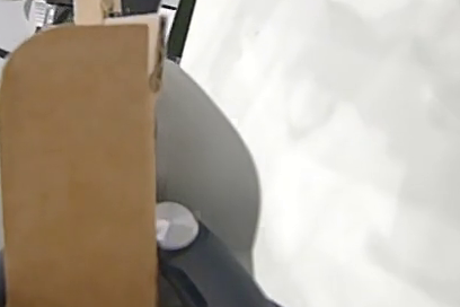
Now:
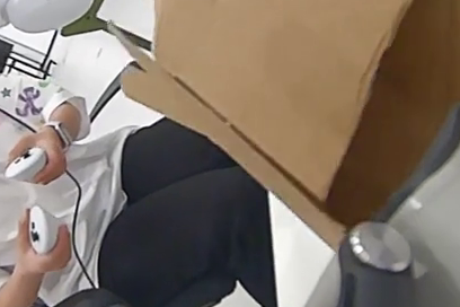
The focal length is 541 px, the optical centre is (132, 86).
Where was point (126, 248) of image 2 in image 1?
out of view
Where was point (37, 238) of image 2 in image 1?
out of view
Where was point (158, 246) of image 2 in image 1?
out of view
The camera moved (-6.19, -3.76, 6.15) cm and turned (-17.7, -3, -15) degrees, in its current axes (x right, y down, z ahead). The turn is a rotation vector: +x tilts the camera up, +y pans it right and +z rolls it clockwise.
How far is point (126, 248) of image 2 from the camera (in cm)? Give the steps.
Match in image 1: out of view, so can't triangulate
Estimated depth ~ 87.3 cm
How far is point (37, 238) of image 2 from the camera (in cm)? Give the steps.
Match in image 1: out of view, so can't triangulate
Estimated depth ~ 87.5 cm
